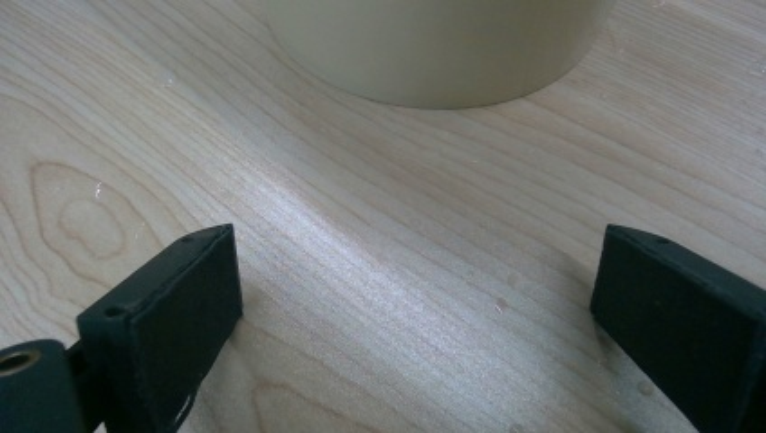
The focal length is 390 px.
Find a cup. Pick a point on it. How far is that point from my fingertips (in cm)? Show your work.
Where the fingertips would meet: at (413, 239), depth ~ 11.2 cm
Cup: at (416, 53), depth ~ 11.0 cm
Ahead = object depth - fingertip depth = 11.0 - 11.2 = -0.2 cm
Right of the fingertips ~ 0.1 cm
Down from the fingertips ~ -5.2 cm
Distance = sqrt(ahead**2 + right**2 + down**2) = sqrt((-0.2)**2 + 0.1**2 + (-5.2)**2) = 5.2 cm
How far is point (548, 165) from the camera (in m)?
0.119
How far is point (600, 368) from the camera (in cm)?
9.2
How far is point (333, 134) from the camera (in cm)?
12.5
